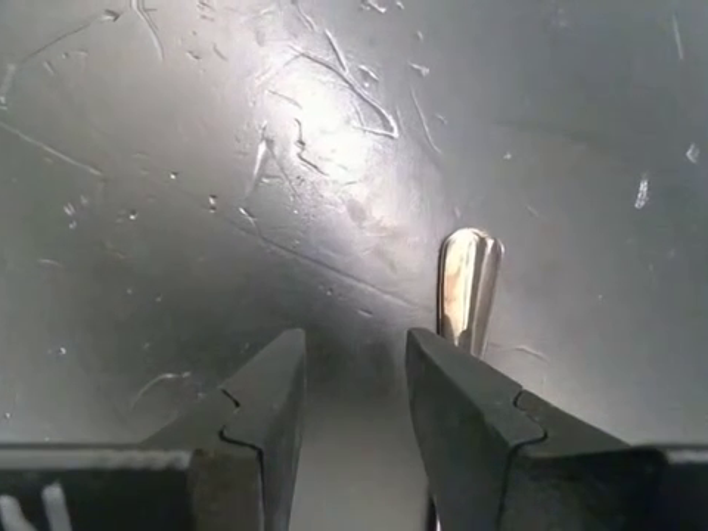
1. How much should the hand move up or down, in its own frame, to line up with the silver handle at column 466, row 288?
Moving 5 millimetres up aligns it.
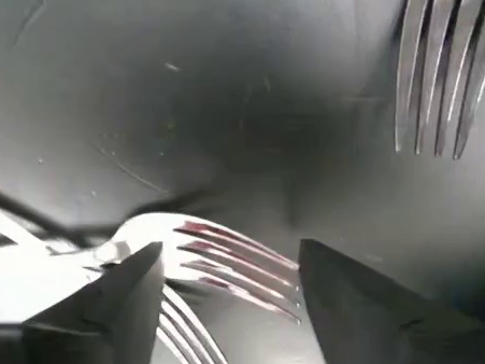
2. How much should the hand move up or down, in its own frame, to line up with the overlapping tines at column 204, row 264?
Moving 14 millimetres down aligns it.
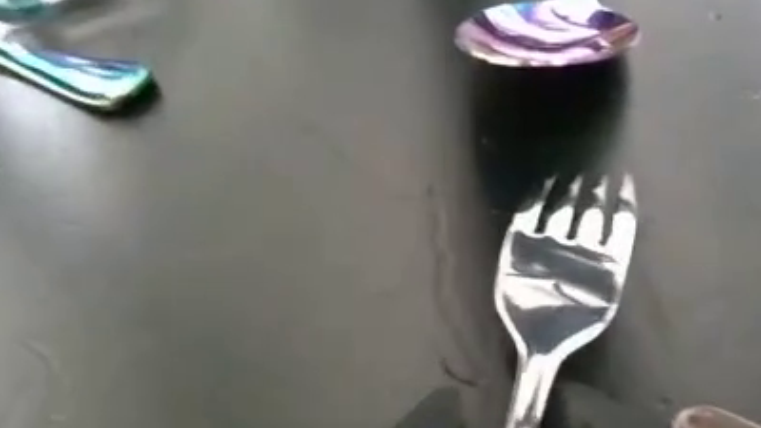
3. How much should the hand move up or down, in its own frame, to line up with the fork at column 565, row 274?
Moving 26 millimetres up aligns it.
